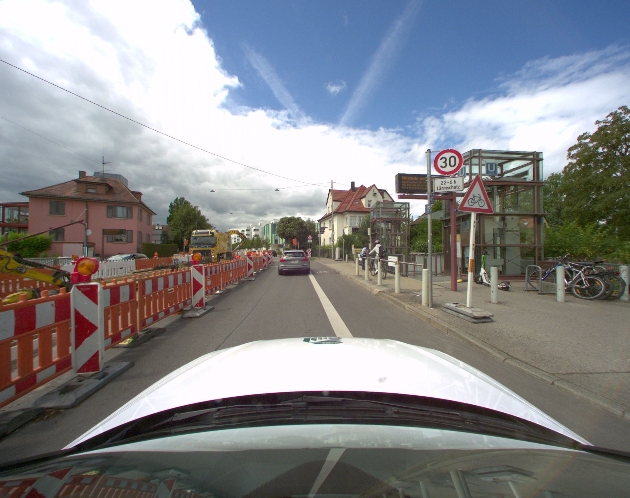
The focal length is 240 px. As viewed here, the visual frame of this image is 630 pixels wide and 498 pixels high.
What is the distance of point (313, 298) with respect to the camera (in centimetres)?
696

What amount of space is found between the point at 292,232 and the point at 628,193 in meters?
37.6

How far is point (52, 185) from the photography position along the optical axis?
26.7 m

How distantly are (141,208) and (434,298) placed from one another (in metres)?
36.8

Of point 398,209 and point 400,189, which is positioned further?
point 398,209

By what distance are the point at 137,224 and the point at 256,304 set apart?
31531 millimetres

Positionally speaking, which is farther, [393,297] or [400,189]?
[400,189]

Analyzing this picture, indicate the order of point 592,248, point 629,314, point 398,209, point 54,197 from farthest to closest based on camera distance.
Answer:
1. point 54,197
2. point 398,209
3. point 592,248
4. point 629,314

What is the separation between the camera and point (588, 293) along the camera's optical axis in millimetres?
6172

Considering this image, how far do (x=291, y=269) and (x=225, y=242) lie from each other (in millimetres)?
19202

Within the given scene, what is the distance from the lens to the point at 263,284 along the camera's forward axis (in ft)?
33.0

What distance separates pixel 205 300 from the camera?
19.1 feet

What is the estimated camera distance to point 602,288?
6.11m

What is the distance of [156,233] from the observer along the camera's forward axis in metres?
40.4

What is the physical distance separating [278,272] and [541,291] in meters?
12.2

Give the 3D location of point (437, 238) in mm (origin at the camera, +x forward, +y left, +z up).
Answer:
(33861, -16933, 1343)

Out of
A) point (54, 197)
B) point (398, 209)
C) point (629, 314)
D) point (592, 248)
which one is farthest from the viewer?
point (54, 197)

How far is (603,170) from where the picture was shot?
2492cm

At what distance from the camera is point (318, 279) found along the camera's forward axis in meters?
11.0

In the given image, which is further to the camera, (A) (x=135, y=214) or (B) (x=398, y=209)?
(A) (x=135, y=214)

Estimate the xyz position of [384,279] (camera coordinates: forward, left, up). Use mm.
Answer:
(9741, -2684, -1278)

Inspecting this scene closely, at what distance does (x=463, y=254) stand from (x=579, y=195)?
98.6 feet

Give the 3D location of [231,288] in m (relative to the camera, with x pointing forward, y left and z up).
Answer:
(8.98, 3.33, -1.54)
